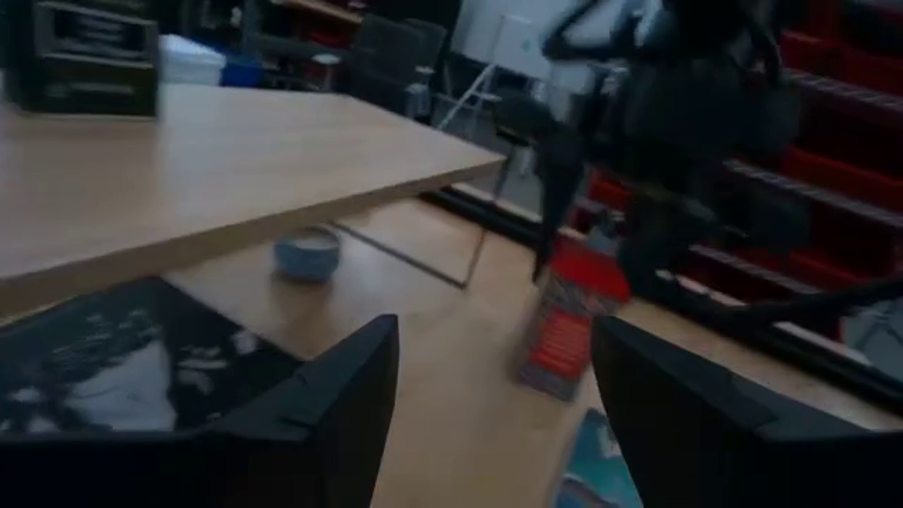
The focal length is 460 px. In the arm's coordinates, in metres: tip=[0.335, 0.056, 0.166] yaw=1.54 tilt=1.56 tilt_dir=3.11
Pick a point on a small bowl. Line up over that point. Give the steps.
Small bowl: pixel (308, 247)
Where the gripper would land: below the picture
Offset right in the picture ≈ -0.110 m
Offset up in the picture ≈ 0.292 m
Picture right, in the arm's axes = (cos(yaw), sin(yaw)) = (cos(1.54), sin(1.54)) = (0.031, 1.000)
Picture up, in the arm's axes = (-sin(yaw), cos(yaw)) = (-1.000, 0.031)
Move = offset right · picture right + offset up · picture up = -0.110 · (0.031, 1.000) + 0.292 · (-1.000, 0.031) = (-0.295, -0.101) m
New position = tip + move = (0.335, 0.056) + (-0.295, -0.101) = (0.040, -0.045) m
Length of the move = √((-0.295)² + (-0.101)²) = 0.312 m
Lined up before the move (within 0.02 m)? 0.312 ≥ 0.02, so no
